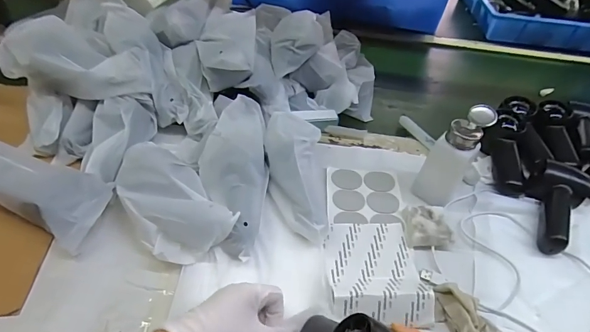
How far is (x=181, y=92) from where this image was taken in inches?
23.04

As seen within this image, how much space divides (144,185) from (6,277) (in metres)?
0.281

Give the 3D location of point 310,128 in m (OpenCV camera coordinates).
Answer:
(0.023, -0.057, 0.557)

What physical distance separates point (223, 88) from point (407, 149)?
32.8 cm

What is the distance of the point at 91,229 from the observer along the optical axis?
45.9cm

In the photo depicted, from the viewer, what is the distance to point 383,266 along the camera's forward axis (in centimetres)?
45.5

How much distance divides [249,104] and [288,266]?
23.5 centimetres

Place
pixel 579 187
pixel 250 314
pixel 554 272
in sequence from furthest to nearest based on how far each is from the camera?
1. pixel 579 187
2. pixel 554 272
3. pixel 250 314

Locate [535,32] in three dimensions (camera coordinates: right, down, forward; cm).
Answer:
(68.6, -38.0, 104.1)

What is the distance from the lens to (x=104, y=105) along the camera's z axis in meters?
0.542

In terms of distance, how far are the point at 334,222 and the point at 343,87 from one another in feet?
0.883

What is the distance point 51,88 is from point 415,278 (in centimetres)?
59.7

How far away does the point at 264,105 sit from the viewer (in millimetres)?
604

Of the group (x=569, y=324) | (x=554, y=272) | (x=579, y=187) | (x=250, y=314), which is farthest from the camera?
(x=579, y=187)

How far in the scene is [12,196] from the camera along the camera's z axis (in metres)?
0.424

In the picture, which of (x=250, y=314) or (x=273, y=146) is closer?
(x=250, y=314)

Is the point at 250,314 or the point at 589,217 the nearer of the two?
the point at 250,314

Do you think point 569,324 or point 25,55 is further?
point 25,55

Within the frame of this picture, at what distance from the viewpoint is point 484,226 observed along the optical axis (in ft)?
1.688

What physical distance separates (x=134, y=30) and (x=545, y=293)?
0.705m

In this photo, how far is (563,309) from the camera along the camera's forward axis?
42.8 cm

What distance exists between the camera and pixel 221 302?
0.343 meters

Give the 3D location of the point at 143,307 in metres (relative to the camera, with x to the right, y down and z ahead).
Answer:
(-0.169, 0.157, 0.408)
